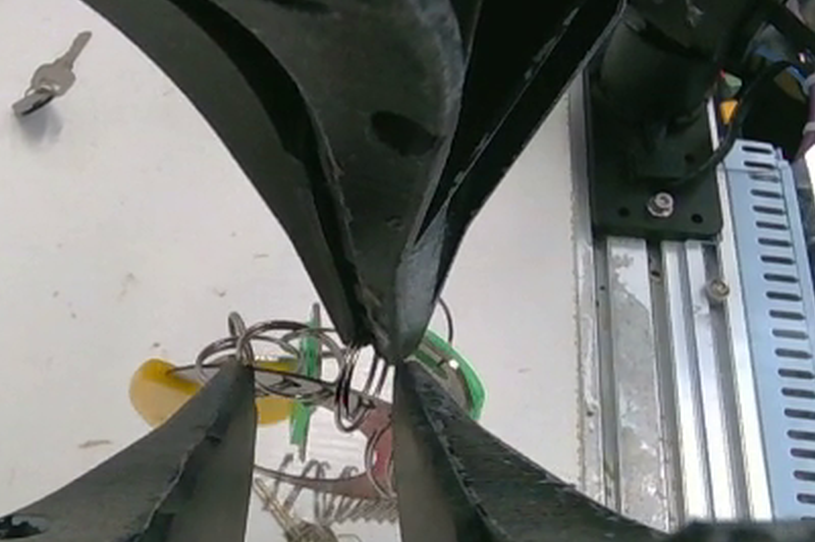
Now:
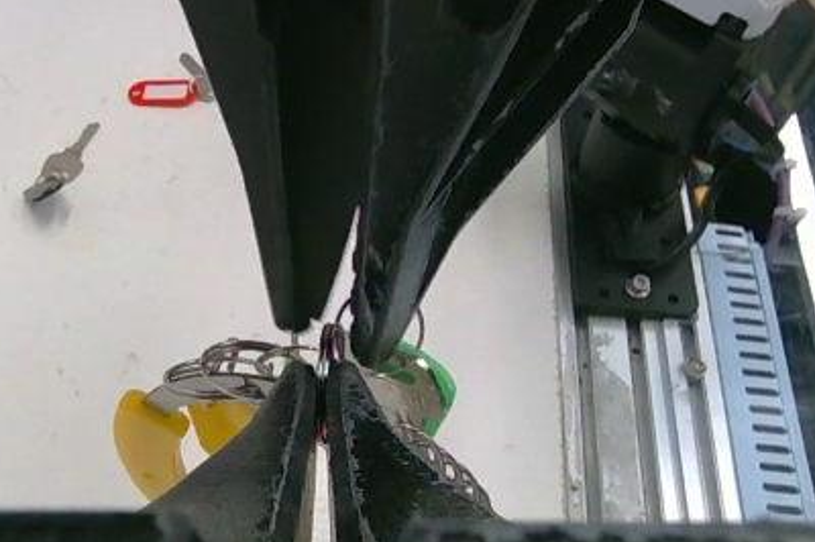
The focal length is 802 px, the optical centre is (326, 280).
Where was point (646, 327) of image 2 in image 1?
[668, 247]
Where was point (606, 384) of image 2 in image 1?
[624, 306]
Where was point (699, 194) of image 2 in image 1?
[727, 109]
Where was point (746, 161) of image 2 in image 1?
[781, 72]
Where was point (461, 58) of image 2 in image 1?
moved
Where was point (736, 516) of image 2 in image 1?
[756, 442]
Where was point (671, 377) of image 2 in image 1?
[692, 300]
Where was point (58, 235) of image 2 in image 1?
[49, 150]
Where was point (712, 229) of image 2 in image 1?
[739, 146]
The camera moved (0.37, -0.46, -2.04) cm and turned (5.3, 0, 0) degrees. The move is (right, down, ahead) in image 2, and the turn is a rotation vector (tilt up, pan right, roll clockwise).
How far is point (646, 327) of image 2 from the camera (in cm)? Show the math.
In image 1: (668, 247)
Lens distortion: small
With the camera's turn undone = (668, 247) rotated by (-5.3, 0, 0) degrees = (668, 321)
Shift in x = 668 − 646 = 22 px
Pixels from centre = 668 − 326 = 342 px
Depth = (focal length × move right − pixels from centre × move ahead) / shift = (802 × 0.37 − 342 × (-2.04)) / 22 = (296.74 − (-697.68)) / 22 = 994.42 / 22 = 45.2 cm
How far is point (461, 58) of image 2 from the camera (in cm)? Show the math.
In image 1: it moved, so can't triangulate
Estimated depth ≈ 9.4 cm
